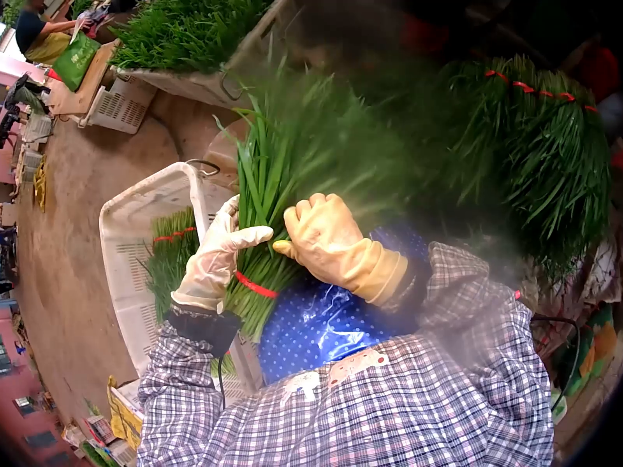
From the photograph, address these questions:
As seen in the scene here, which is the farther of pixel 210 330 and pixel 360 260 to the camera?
pixel 210 330

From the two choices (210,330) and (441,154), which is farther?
(441,154)

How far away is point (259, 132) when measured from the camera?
0.30 meters

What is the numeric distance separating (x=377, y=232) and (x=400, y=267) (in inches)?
5.25

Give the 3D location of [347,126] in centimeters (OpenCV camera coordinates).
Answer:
(5.8, -16.4, 34.2)

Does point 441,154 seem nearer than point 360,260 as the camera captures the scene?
No

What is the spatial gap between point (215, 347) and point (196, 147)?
31.76 inches

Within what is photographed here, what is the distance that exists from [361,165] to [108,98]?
1.10 m

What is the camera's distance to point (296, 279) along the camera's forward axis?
389mm

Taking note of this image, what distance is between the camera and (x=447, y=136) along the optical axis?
1.455ft

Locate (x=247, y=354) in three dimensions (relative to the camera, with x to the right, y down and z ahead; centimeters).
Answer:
(-14.7, 29.3, 50.6)

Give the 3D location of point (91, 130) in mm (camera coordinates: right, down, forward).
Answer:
(-1552, -717, 1028)

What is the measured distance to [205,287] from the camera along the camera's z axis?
0.28m

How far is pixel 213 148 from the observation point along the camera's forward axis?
73.9 centimetres

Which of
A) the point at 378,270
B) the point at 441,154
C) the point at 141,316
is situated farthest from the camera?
the point at 141,316

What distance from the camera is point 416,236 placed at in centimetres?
50.0

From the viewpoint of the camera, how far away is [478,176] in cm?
42.7

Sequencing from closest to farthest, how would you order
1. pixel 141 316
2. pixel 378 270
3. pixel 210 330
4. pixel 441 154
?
pixel 378 270 < pixel 210 330 < pixel 441 154 < pixel 141 316

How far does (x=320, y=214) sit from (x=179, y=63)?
490mm

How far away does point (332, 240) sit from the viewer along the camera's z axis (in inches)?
10.62

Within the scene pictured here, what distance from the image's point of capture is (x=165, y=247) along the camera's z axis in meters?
0.74

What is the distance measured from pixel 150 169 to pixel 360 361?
1.12 m

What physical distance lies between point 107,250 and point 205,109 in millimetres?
669
